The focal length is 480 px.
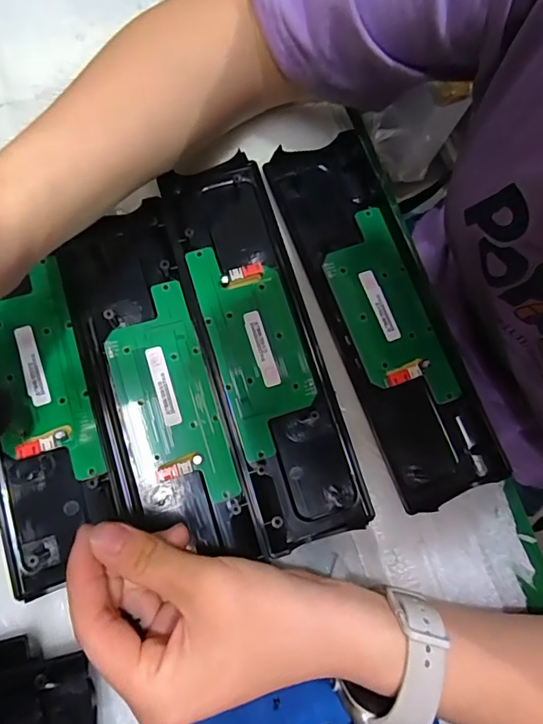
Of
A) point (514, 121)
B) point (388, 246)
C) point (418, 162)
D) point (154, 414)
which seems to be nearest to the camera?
point (514, 121)

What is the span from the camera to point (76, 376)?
0.290m

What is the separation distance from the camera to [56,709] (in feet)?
0.805

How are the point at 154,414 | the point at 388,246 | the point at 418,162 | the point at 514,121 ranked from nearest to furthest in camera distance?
1. the point at 514,121
2. the point at 154,414
3. the point at 388,246
4. the point at 418,162

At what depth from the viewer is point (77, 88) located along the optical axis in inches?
9.29

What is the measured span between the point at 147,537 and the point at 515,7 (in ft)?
0.940

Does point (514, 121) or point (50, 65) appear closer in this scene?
point (514, 121)

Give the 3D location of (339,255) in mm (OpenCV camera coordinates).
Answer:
(45, -70, 318)

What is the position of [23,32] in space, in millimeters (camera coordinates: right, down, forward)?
(-176, -233, 342)

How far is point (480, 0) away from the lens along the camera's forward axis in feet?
0.707

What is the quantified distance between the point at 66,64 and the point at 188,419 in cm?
27.2

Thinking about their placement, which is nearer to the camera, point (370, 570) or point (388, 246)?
point (370, 570)

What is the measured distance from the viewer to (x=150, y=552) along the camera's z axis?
21.0cm

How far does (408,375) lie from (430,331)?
3.6 centimetres

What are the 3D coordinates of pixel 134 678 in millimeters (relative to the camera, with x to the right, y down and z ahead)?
(-54, 123, 188)

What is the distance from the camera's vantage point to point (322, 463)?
0.302m

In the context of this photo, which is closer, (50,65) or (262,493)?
(262,493)

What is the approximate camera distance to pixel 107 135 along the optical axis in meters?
0.217

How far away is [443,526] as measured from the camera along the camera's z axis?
298 millimetres

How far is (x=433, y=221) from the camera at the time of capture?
47.8cm

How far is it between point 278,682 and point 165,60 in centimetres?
30.0

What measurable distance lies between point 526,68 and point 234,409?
0.747ft

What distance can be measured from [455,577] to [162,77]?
1.071 feet
